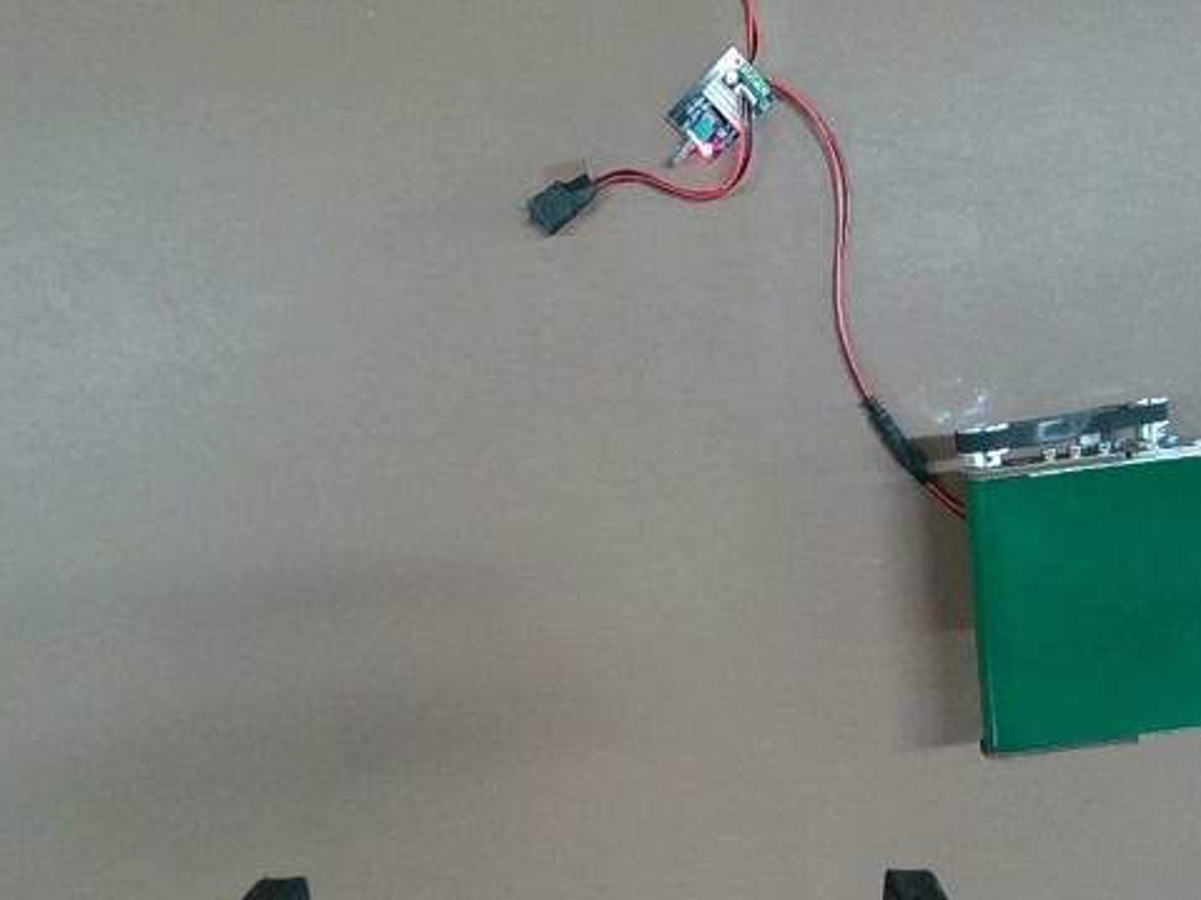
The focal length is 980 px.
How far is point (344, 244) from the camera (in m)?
0.543
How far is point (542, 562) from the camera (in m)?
0.574
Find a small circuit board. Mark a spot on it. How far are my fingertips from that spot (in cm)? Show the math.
Where the fingertips would meet: at (603, 897), depth ≈ 16.4 cm
Small circuit board: at (703, 116), depth ≈ 52.3 cm
Forward = object depth - fingertip depth = 52.3 - 16.4 = 35.9 cm
Right of the fingertips ≈ 3.1 cm
Down from the fingertips ≈ -28.6 cm
Total distance = √(forward² + right² + down²) = √(35.9² + 3.1² + (-28.6)²) = 46.0 cm
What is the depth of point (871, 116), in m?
0.531
